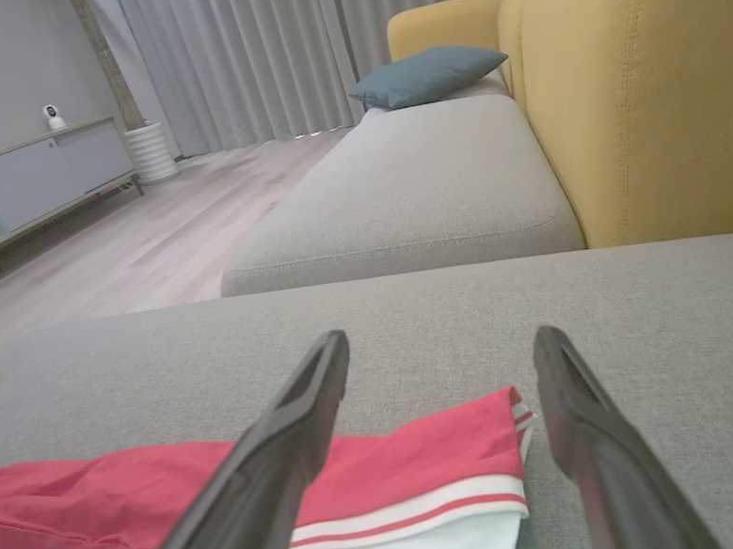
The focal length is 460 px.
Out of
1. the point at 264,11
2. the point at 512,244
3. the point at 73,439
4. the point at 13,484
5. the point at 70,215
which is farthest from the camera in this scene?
the point at 264,11

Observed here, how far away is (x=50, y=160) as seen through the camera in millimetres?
2634

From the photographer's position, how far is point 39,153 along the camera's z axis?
2.580 metres

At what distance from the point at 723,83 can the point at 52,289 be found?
225.5 cm

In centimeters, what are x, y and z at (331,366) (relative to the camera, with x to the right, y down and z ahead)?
(-0.7, 1.9, 9.8)

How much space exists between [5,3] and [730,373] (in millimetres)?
3815

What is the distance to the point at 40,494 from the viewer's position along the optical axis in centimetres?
30.6

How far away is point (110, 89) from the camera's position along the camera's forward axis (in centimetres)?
348.3

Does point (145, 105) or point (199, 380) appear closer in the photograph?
point (199, 380)

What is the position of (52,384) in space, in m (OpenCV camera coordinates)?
(-0.294, 0.105, 0.467)

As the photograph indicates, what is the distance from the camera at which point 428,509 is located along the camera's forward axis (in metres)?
0.210

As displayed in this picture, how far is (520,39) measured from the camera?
1.439 m

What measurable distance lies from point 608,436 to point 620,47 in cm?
52.8

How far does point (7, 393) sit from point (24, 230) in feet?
7.786

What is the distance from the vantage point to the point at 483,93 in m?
1.638

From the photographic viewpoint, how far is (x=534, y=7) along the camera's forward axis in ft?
3.538

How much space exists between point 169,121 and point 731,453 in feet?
14.986

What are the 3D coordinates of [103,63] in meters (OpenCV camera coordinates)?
(-1.696, -1.372, 3.330)

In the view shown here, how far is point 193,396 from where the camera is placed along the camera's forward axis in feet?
1.231

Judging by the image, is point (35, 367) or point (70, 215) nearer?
point (35, 367)

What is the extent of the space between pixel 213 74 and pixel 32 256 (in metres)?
2.083

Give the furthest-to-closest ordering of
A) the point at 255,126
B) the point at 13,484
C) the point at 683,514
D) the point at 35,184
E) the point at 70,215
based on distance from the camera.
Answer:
the point at 255,126 > the point at 70,215 > the point at 35,184 > the point at 13,484 > the point at 683,514

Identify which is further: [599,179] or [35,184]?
[35,184]
